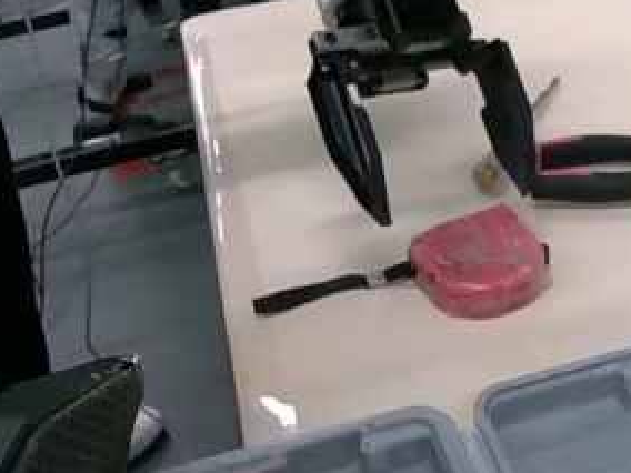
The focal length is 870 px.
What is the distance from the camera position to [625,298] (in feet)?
1.244

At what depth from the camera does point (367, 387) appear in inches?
14.16

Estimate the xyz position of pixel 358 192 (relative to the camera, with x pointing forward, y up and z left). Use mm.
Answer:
(389, 19, -20)

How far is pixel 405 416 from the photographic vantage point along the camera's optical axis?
31.2 centimetres

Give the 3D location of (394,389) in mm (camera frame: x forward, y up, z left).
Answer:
(357, -64, -33)

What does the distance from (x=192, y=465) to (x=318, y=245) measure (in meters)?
0.164

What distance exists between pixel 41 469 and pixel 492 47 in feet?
1.180

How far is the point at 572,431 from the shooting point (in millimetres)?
312

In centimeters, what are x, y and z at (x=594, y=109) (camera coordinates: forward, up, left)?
(51.6, 7.5, -16.7)

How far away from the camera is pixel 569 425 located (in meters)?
0.315

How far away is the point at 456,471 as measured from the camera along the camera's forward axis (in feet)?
0.958

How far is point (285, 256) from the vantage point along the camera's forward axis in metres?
0.443

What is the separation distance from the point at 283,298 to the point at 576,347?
136 millimetres

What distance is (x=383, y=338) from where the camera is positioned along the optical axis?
0.383 meters

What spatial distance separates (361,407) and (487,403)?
5.9 cm

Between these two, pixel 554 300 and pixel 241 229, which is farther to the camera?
pixel 241 229

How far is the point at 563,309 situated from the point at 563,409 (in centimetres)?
7.0

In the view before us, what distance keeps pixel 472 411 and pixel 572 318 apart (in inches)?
2.77

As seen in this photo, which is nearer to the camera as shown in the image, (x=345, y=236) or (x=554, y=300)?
(x=554, y=300)

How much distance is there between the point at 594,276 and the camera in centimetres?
39.4
